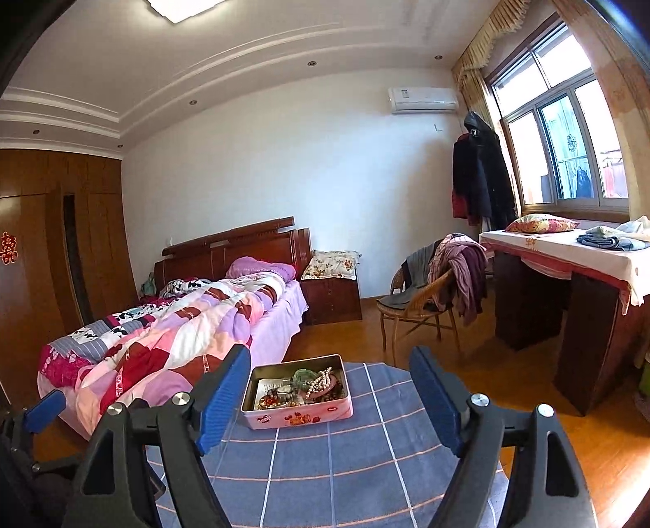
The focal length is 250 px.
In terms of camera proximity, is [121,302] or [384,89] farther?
[121,302]

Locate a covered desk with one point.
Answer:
[573,252]

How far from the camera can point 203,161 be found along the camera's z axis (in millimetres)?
2676

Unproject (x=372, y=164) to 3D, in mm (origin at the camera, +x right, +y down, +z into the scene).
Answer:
(491, -1057, 2499)

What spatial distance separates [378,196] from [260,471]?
2.558 m

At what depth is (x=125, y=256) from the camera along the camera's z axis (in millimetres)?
2849

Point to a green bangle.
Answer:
[303,374]

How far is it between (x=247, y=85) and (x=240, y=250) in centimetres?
201.0

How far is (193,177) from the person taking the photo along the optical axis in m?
2.711

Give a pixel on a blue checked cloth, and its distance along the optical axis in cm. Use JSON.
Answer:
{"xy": [347, 469], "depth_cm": 26.9}

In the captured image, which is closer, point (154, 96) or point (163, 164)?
point (154, 96)

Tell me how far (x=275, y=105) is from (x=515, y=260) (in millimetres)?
2826

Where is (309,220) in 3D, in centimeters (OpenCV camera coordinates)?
(-16.1, -45.7, 262.4)

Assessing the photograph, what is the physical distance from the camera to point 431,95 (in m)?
2.180

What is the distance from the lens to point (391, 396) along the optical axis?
1.350 ft

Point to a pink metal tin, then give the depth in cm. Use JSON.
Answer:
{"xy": [299, 418], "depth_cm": 37.9}

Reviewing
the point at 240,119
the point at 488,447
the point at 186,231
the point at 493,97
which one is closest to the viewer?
the point at 488,447

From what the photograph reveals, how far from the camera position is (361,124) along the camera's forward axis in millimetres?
2457

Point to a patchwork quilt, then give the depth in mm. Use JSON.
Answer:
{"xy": [161, 330], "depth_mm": 1003}

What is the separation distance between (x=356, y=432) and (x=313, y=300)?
6.599 ft

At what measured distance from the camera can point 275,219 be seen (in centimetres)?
260.3

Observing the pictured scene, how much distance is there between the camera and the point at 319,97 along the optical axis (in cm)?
245.8
